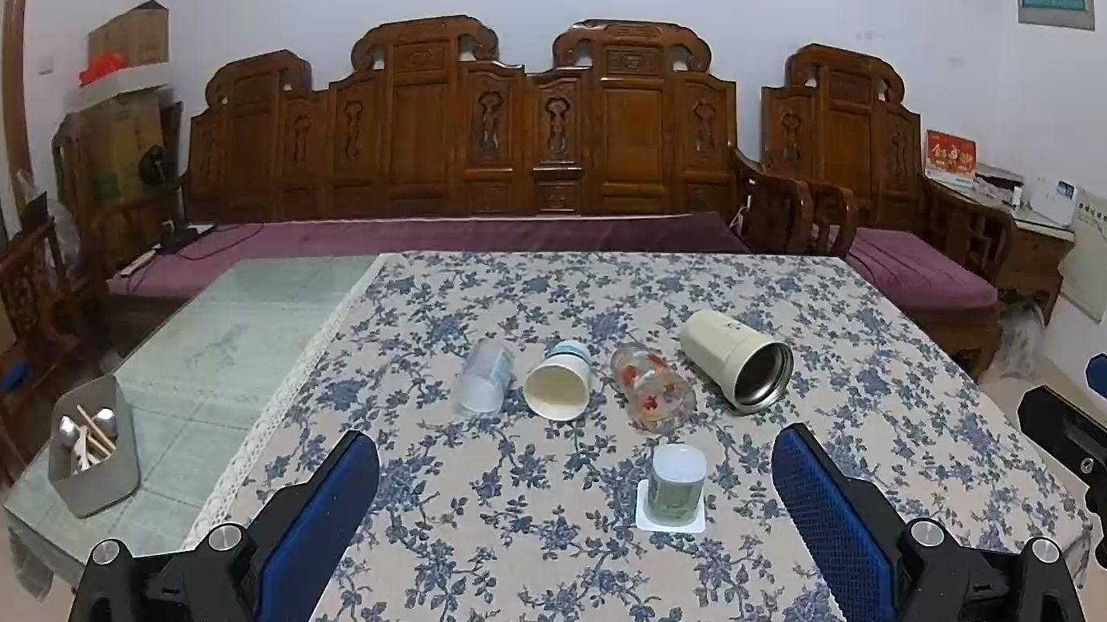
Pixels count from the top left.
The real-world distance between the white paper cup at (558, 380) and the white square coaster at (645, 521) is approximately 18.0 cm.
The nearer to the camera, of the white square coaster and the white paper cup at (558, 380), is the white square coaster.
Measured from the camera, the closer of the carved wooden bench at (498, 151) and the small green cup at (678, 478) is the small green cup.
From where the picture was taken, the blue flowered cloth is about 33.0 cm away.
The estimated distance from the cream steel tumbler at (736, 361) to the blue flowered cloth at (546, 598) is 31.4 cm.
